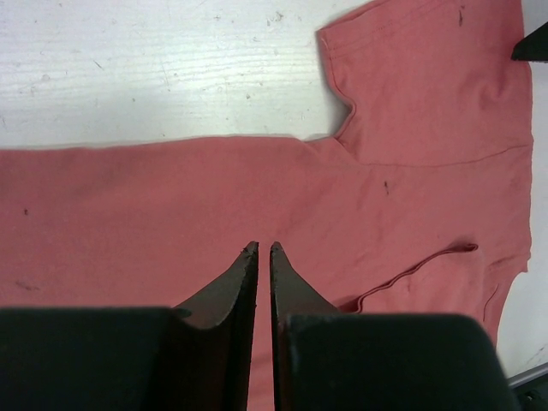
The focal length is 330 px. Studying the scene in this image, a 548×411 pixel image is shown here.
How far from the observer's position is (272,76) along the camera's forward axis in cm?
23.5

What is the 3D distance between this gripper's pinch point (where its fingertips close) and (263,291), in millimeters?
56

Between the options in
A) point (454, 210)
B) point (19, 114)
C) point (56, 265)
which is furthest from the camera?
point (454, 210)

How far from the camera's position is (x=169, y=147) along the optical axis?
0.736 feet

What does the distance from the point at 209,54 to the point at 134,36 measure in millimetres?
45

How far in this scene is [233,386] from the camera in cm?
6.5

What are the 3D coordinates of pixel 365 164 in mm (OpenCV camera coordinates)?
(71, -36, 276)

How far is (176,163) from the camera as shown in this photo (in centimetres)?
22.8

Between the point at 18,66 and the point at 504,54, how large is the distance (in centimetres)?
36.8

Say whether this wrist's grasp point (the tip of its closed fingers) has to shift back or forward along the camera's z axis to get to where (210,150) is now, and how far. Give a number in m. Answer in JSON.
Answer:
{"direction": "forward", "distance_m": 0.085}

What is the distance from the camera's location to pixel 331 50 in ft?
0.79

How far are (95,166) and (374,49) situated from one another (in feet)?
0.71

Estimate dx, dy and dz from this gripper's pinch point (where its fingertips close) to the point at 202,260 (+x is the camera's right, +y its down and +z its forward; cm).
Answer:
(-5.0, 1.6, 10.6)

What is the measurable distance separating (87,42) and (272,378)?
21.6cm

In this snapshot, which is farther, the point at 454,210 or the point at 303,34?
the point at 454,210

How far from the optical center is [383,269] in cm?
31.9

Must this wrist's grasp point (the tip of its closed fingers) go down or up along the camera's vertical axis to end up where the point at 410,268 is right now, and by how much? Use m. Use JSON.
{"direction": "down", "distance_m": 0.035}

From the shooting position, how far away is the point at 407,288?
333mm

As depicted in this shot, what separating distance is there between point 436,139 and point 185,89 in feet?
0.72

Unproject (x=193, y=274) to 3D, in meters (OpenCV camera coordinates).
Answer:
(-0.065, 0.050, 0.254)

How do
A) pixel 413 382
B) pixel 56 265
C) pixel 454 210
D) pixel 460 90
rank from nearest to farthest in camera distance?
1. pixel 413 382
2. pixel 56 265
3. pixel 460 90
4. pixel 454 210

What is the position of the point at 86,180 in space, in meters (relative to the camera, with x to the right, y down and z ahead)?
(-0.125, -0.018, 0.213)

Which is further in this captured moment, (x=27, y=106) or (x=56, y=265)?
(x=56, y=265)

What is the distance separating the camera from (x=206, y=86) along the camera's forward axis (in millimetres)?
222

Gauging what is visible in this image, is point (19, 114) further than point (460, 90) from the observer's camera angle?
No

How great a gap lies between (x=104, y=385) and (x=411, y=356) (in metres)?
0.03

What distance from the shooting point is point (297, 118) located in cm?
25.0
